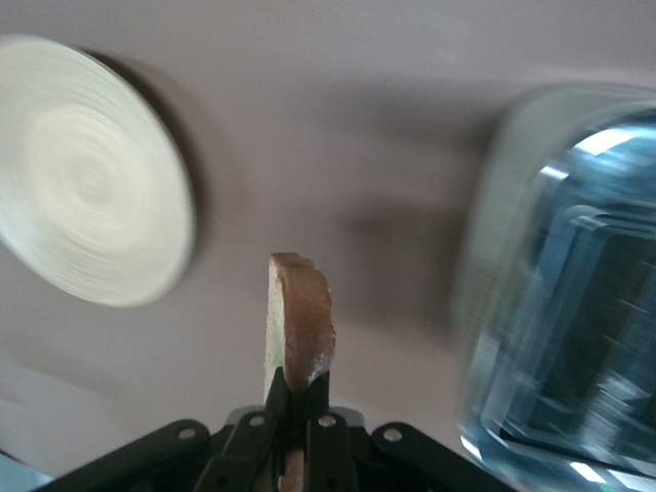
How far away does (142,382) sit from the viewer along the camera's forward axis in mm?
612

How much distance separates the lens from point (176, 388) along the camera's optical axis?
597 millimetres

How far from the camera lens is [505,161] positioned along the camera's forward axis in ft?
0.931

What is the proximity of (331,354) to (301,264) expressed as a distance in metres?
0.042

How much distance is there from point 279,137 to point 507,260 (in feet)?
0.872

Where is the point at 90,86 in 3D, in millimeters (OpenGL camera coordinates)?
(-246, 165, -403)

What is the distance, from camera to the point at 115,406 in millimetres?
656

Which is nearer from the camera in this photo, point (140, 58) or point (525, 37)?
point (525, 37)

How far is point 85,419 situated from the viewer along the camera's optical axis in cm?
69.6

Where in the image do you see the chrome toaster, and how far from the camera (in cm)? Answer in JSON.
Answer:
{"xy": [574, 306], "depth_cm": 21.1}

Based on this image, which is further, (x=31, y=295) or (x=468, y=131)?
(x=31, y=295)

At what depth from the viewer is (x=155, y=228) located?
461 millimetres

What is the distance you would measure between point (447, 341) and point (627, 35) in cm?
31.9

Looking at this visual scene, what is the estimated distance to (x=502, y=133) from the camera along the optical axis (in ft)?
1.053

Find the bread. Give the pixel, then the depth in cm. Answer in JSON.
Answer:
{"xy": [300, 317], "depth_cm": 15.6}

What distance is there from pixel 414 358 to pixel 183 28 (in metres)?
0.428

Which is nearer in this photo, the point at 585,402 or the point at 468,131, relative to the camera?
the point at 585,402

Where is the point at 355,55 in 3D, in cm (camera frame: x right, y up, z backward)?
(2.2, 17.1, -35.3)

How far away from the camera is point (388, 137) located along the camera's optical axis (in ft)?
1.224
